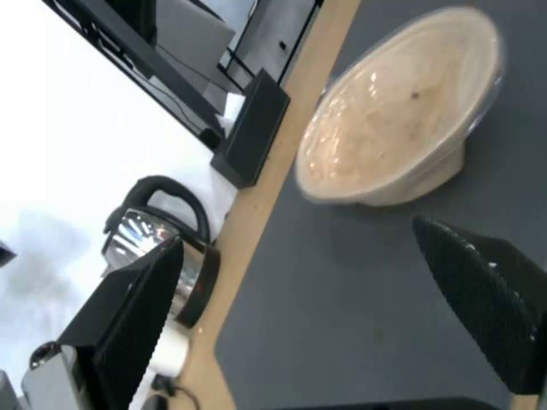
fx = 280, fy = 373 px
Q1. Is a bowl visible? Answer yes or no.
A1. Yes.

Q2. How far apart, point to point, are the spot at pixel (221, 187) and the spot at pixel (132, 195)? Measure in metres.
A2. 0.225 meters.

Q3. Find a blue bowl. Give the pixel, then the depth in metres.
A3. No blue bowl in view, so I can't say.

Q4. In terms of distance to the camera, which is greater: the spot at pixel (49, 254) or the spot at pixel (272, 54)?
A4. The spot at pixel (272, 54).

